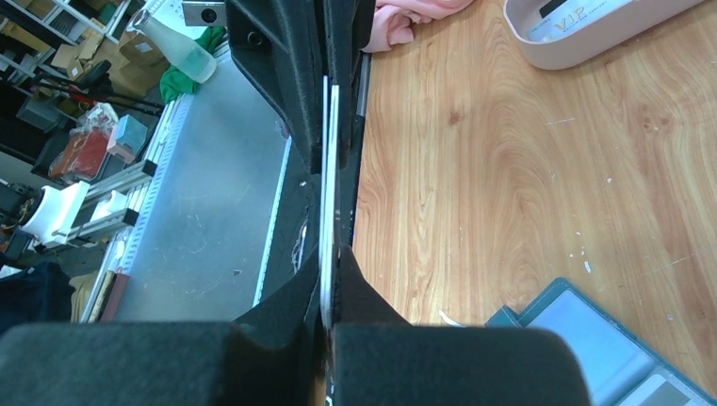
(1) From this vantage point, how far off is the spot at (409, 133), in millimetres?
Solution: Maybe 451 mm.
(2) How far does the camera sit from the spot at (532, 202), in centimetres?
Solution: The camera is 33.6 cm from the spot at (532, 202).
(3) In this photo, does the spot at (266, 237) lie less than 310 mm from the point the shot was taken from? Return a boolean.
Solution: false
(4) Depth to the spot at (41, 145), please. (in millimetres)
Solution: It's 3648 mm away.
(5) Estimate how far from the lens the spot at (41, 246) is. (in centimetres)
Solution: Looks like 88.4 cm.
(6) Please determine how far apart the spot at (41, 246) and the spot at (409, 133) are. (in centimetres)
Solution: Estimated: 89.5 cm.
